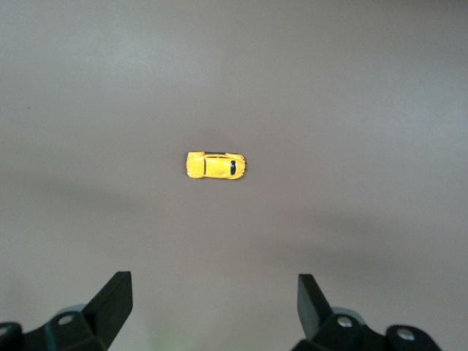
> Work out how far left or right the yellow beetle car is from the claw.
left 2.6 centimeters
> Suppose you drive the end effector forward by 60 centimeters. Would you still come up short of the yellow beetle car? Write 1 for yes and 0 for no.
0
